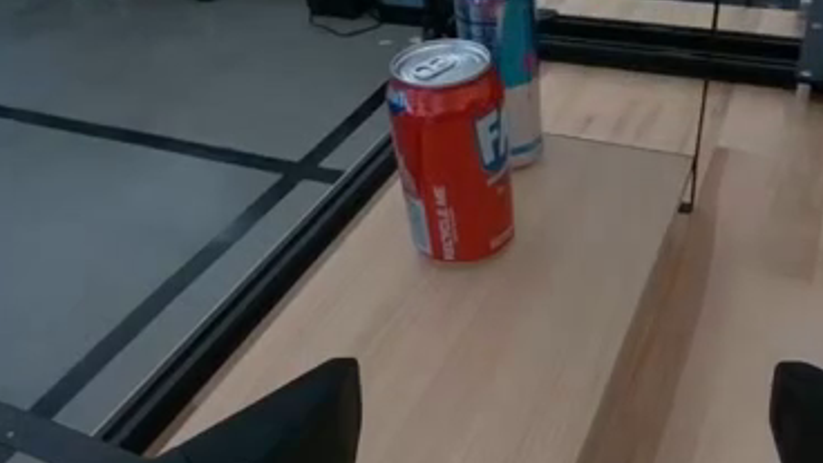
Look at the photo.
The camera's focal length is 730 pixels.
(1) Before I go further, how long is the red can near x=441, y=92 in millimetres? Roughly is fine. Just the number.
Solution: 127
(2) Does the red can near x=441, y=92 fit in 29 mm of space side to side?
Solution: No.
